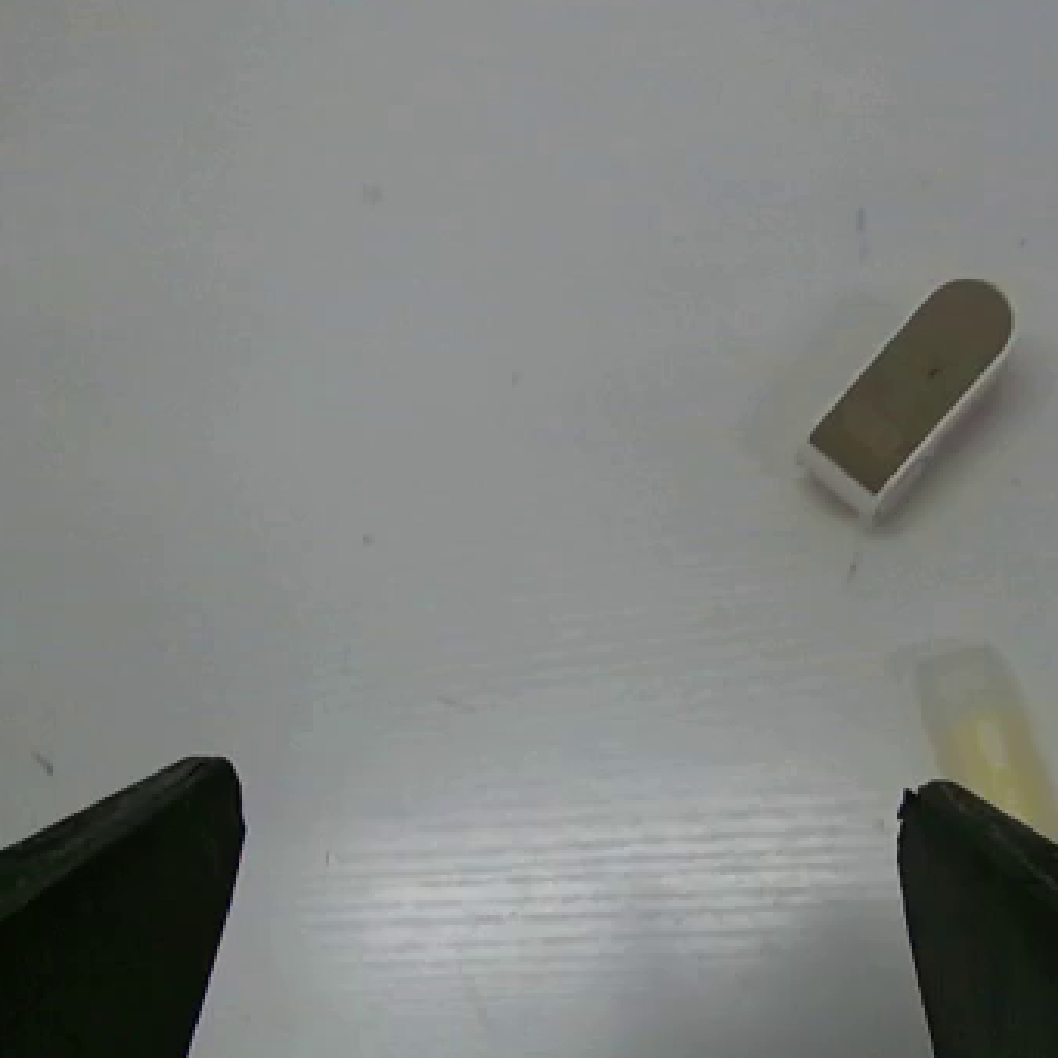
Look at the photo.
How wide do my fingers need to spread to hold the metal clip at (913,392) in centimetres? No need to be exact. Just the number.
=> 3
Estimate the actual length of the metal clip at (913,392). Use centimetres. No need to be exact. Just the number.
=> 6
